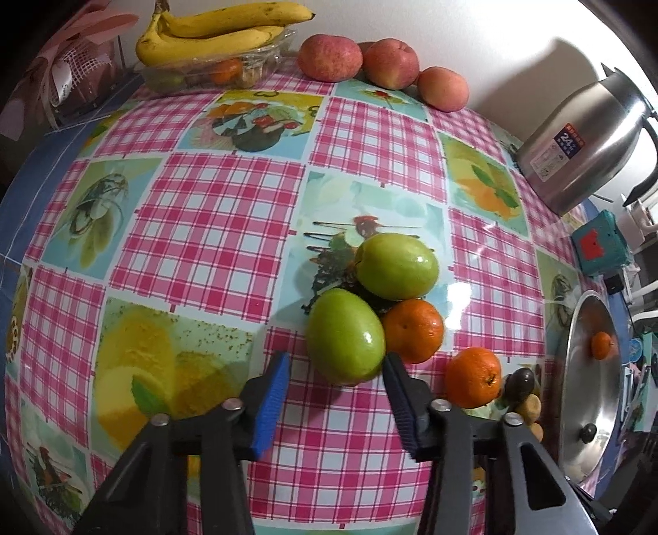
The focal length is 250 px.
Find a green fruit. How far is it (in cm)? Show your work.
Pixel: (346, 346)
Opposite edges: (345, 290), (345, 384)
Size in the image = 384 - 290 = 94 px
Physical size ~ 4.6 cm
Depth = focal length * physical size / size in the image = 250 * 4.6 / 94 = 12.2 cm
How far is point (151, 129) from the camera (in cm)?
16.6
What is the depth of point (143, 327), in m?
0.125
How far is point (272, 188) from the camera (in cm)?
16.9
